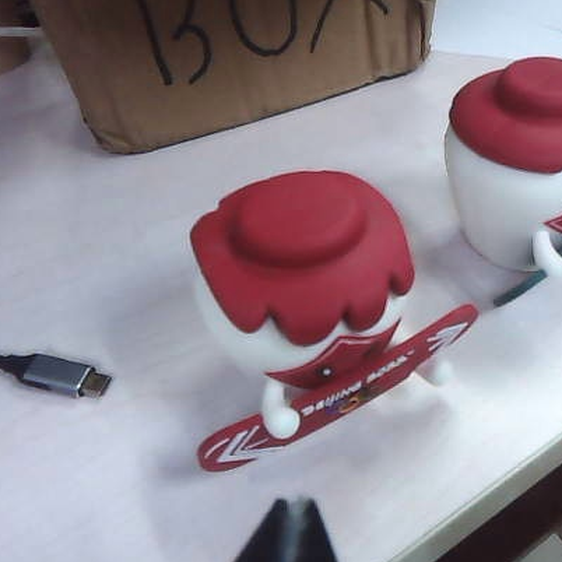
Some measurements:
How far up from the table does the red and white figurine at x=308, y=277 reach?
75 mm
